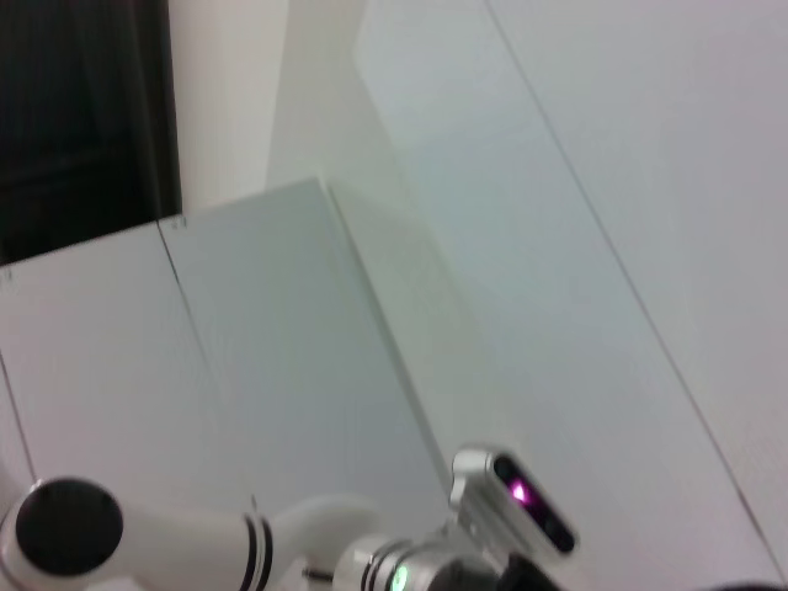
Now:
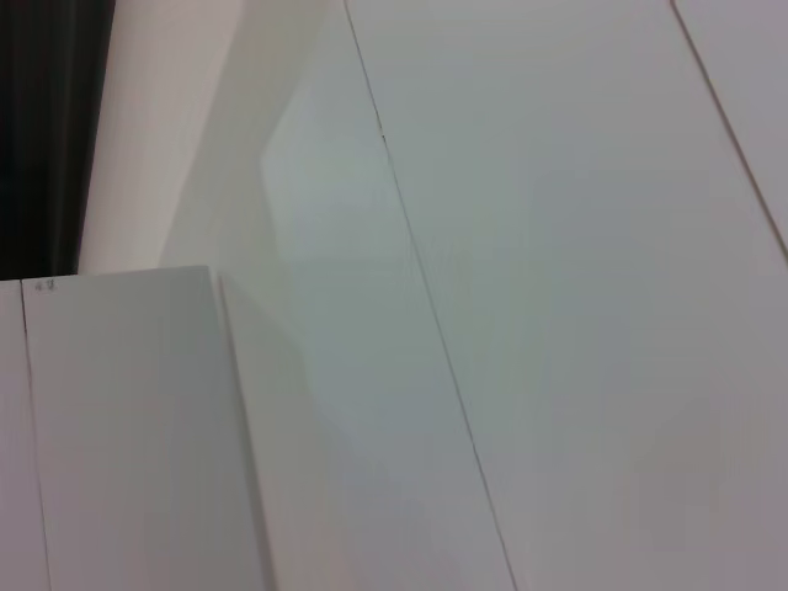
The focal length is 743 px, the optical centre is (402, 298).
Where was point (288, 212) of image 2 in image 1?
[390, 100]
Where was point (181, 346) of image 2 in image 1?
[309, 255]
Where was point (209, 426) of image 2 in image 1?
[351, 321]
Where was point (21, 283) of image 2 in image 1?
[158, 226]
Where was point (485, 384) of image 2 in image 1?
[623, 204]
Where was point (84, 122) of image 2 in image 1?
[159, 73]
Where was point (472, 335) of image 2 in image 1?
[602, 162]
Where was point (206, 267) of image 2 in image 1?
[315, 179]
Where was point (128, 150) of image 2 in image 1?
[210, 89]
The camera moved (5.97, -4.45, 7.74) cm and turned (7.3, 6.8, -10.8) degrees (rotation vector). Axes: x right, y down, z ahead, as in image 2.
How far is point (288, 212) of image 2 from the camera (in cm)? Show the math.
Match in image 1: (390, 100)
Lens distortion: small
Corrected for the turn = (390, 100) rotated by (-7.3, -6.8, 10.8) degrees = (331, 190)
Parallax in x = 331 - 288 = 43 px
Pixels from centre = 331 - 402 = -71 px
Depth = (focal length * move right - pixels from centre * move ahead) / parallax = (743 * 5.97 - (-71) * 7.74) / 43 = (4435.71 - (-549.54)) / 43 = 4985.25 / 43 = 115.9 cm
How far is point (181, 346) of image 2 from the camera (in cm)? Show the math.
Match in image 1: (309, 255)
Lens distortion: small
Corrected for the turn = (309, 255) rotated by (-7.3, -6.8, 10.8) degrees = (219, 324)
Parallax in x = 219 - 181 = 38 px
Pixels from centre = 219 - 402 = -183 px
Depth = (focal length * move right - pixels from centre * move ahead) / parallax = (743 * 5.97 - (-183) * 7.74) / 38 = (4435.71 - (-1416.42)) / 38 = 5852.13 / 38 = 154.0 cm
